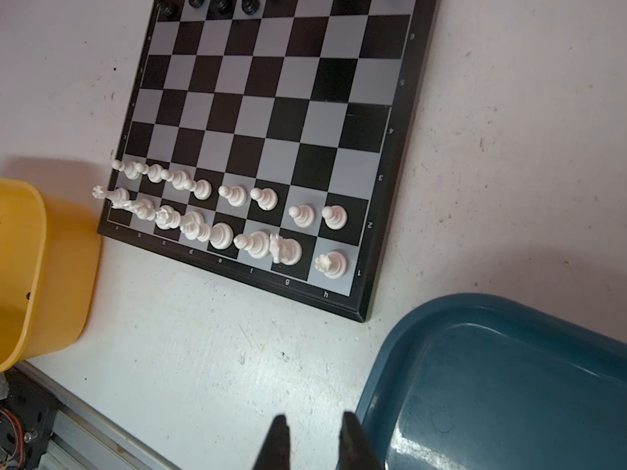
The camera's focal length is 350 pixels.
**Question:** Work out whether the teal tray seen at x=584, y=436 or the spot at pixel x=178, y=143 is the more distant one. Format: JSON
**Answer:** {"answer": "spot at pixel x=178, y=143"}

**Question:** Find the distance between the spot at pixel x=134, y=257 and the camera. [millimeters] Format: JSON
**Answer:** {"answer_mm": 344}

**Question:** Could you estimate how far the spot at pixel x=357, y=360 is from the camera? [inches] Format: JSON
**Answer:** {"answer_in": 9.9}

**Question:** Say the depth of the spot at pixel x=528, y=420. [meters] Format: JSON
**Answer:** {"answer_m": 0.206}

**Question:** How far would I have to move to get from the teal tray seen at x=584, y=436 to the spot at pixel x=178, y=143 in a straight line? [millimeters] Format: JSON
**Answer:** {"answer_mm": 352}

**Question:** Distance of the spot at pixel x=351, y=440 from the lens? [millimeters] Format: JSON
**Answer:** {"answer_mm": 80}

